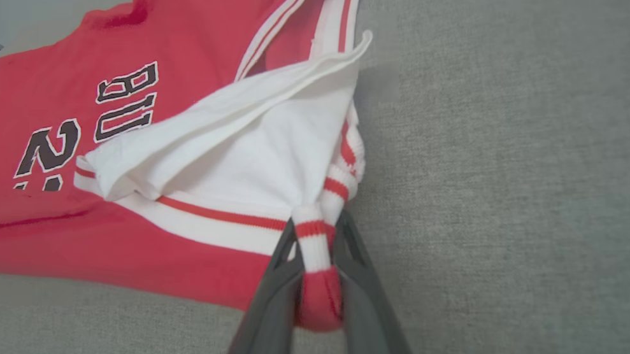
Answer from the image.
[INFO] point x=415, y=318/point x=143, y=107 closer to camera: point x=415, y=318
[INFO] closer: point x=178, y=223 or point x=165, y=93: point x=178, y=223
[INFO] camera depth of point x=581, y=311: 8.9 cm
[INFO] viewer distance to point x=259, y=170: 11.5 cm
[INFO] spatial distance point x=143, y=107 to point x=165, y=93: 1.8 cm
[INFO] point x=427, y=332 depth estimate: 10.2 cm
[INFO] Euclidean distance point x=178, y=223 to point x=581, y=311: 14.9 cm
